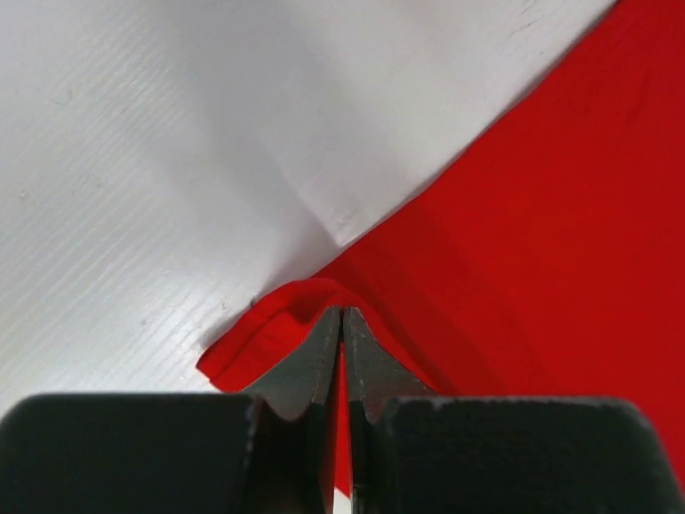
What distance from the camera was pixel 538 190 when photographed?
8.77 inches

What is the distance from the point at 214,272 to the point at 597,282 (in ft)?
0.679

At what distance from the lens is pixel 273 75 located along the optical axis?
0.186m

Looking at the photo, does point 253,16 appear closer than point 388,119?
Yes

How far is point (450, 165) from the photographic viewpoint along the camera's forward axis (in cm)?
21.2

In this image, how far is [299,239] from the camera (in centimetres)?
20.8

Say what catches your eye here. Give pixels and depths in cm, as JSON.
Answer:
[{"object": "red cloth", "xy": [523, 237], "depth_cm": 22.8}]

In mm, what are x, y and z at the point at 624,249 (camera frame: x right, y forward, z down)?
(156, 241, -4)

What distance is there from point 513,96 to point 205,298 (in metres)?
0.174

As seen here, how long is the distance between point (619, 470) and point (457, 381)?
0.748 ft

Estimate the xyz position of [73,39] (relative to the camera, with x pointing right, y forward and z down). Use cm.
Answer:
(-10.3, 16.9, -8.4)

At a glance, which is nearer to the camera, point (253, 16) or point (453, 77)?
point (253, 16)

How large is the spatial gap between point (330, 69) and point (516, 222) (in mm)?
119

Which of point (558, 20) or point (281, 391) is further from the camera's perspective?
point (558, 20)

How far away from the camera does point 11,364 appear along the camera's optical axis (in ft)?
0.652

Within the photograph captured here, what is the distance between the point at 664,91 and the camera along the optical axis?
0.719 ft

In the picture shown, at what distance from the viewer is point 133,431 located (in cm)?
3.2

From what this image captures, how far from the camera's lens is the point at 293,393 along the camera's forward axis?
0.077 m
